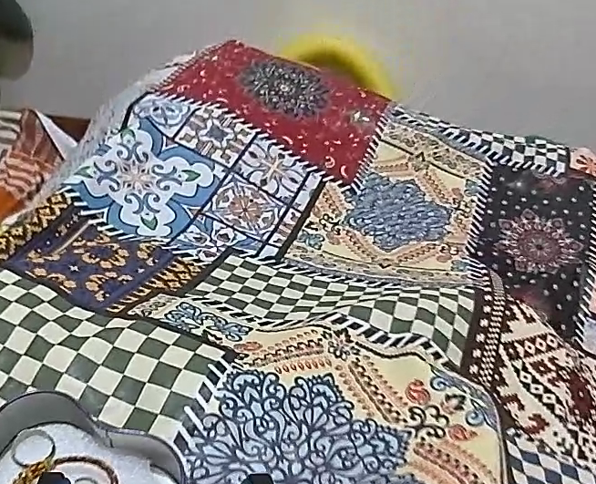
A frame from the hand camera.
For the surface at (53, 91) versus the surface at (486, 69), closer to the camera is the surface at (486, 69).
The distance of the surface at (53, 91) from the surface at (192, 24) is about 0.53 meters.
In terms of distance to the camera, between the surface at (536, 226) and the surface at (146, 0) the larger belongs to the surface at (146, 0).
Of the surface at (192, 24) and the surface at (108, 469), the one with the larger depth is the surface at (192, 24).
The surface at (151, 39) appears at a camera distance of 1.45 meters.
